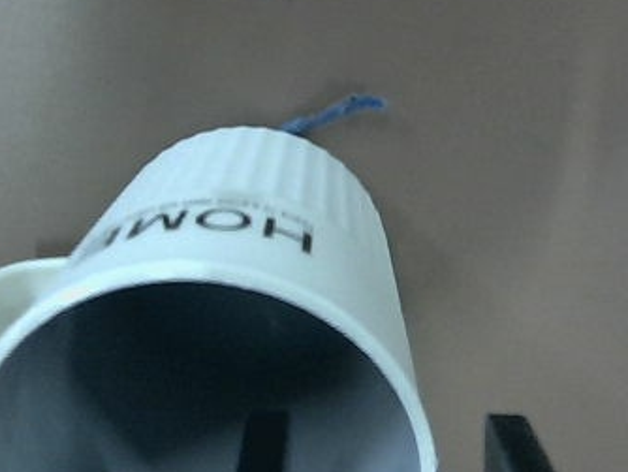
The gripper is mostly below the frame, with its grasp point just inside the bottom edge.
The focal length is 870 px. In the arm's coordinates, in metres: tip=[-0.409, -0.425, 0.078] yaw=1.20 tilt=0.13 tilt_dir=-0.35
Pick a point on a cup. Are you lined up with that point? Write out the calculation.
Cup: at (79, 401)
Where the gripper would land: (384, 465)
Offset right in the image ≈ -0.066 m
Offset up in the image ≈ -0.005 m, after correcting for the viewing angle (in raw pixels, the point is above the landing spot)
Image right, in the arm's axes = (cos(yaw), sin(yaw)) = (cos(1.20), sin(1.20)) = (0.362, 0.932)
Image up, in the arm's axes = (-sin(yaw), cos(yaw)) = (-0.932, 0.362)
Move = offset right × image right + offset up × image up = -0.066 × (0.362, 0.932) + (-0.005) × (-0.932, 0.362) = (-0.019, -0.063) m
Target = tip + move = (-0.409, -0.425) + (-0.019, -0.063) = (-0.428, -0.488) m
Distance to move = √((-0.019)² + (-0.063)²) = 0.066 m
Lined up (within 0.02 m)? 0.066 ≥ 0.02, so no
